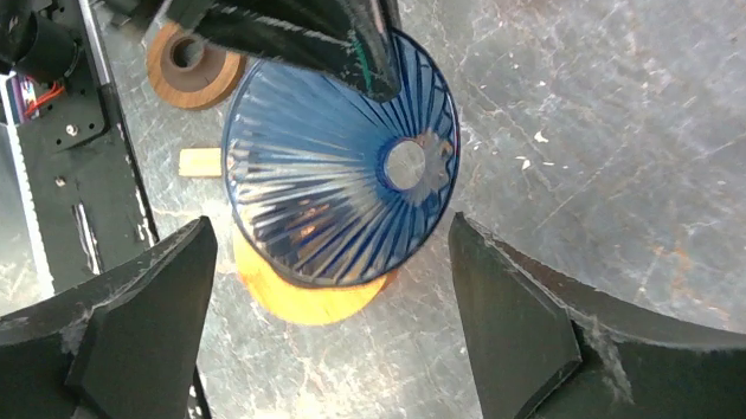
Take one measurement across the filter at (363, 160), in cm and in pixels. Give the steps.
Physical size ≈ 9.1 cm
Edge pixels: (228, 192), (459, 138)
Size in pixels = √((459 - 228)² + (192 - 138)²) = 237 px
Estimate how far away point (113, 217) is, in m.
0.498
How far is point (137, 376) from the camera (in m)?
0.091
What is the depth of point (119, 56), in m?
0.528
